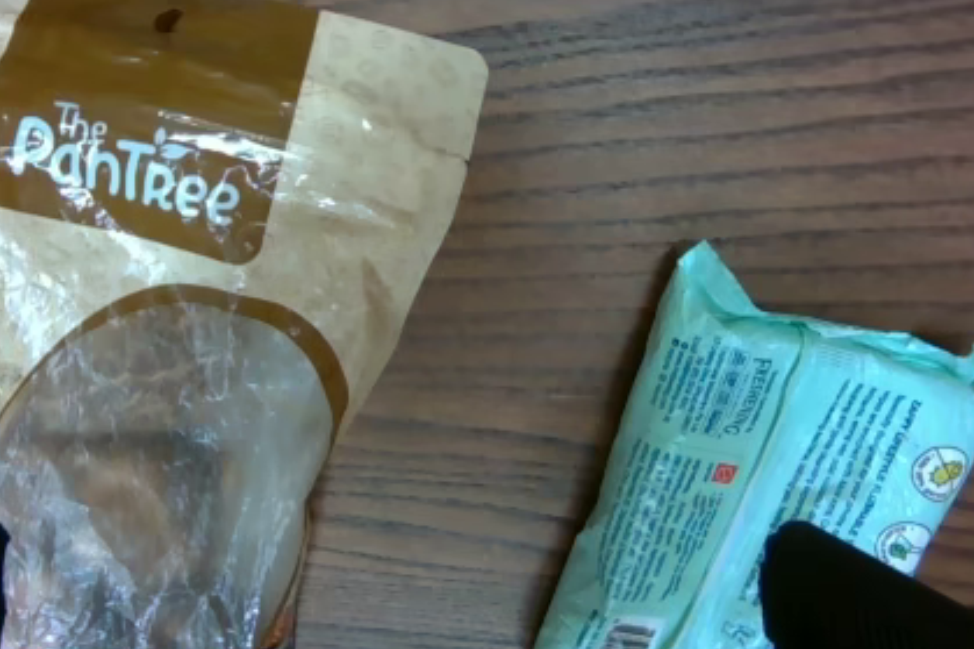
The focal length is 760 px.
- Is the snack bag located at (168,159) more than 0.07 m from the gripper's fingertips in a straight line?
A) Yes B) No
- A
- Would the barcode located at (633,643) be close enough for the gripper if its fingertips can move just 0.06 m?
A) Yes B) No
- B
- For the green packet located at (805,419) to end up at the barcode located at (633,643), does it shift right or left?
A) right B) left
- B
